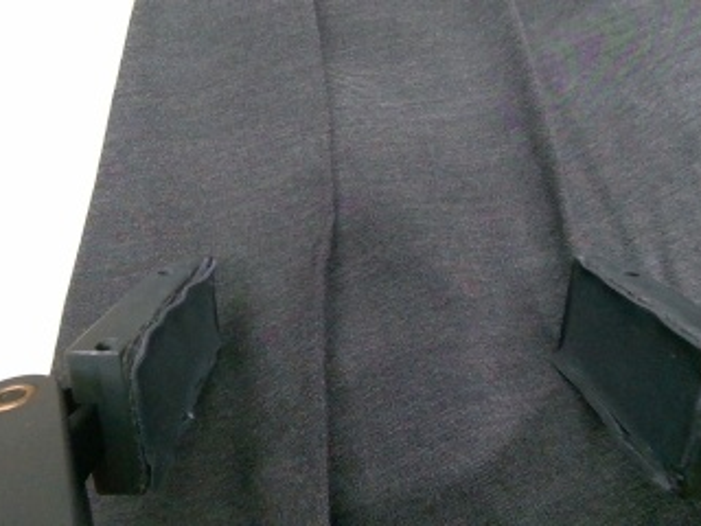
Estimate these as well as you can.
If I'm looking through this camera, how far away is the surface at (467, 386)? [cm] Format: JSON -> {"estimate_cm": 10.8}
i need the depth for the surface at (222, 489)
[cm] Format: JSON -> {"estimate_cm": 9.6}
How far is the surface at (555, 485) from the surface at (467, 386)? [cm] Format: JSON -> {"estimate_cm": 2.6}
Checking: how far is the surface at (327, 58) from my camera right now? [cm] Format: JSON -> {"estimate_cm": 17.9}
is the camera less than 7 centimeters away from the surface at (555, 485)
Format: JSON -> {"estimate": false}
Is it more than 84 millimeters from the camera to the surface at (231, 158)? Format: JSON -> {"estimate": true}
